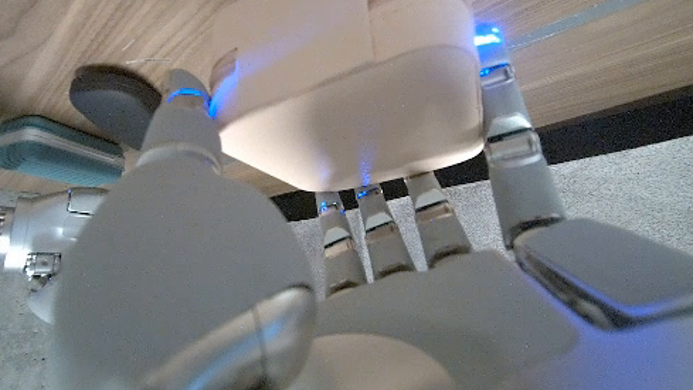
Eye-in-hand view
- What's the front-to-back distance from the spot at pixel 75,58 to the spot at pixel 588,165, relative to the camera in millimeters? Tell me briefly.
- by 187 mm
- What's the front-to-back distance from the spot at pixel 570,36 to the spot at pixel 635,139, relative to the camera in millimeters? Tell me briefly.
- by 131 mm
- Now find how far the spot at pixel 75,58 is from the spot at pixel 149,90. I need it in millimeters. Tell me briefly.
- Just about 55 mm.
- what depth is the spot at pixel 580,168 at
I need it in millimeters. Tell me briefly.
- Roughly 423 mm from the viewpoint.
